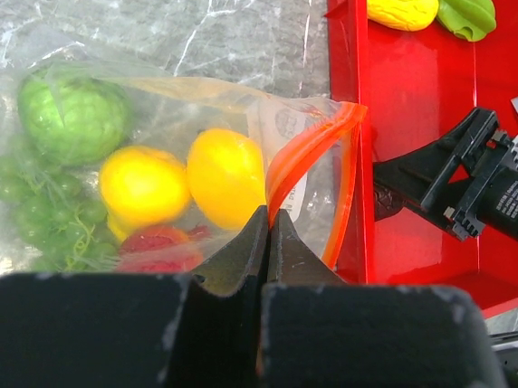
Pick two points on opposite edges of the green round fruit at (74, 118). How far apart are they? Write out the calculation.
Actual size ~ 6.5 cm
Edge pixels: (74, 74), (74, 164)
Apparent size = 164 - 74 = 90 px
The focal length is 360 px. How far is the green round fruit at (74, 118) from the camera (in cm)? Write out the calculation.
Distance = focal length * actual size / apparent size = 360 * 6.5 / 90 = 26.0 cm
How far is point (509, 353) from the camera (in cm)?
57.1
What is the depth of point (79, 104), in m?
0.241
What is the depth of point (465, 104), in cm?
51.1
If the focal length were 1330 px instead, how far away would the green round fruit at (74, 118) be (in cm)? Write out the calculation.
Distance = focal length * actual size / apparent size = 1330 * 6.5 / 90 = 96.1 cm
